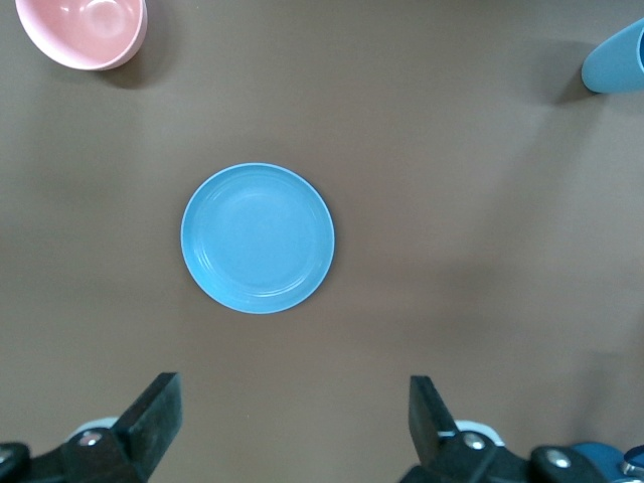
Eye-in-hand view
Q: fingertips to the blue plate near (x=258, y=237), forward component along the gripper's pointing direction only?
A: 36.9 centimeters
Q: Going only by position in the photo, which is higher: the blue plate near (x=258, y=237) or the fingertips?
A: The blue plate near (x=258, y=237)
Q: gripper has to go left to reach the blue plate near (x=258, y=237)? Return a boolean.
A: True
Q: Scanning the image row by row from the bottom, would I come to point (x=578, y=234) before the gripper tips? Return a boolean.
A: False
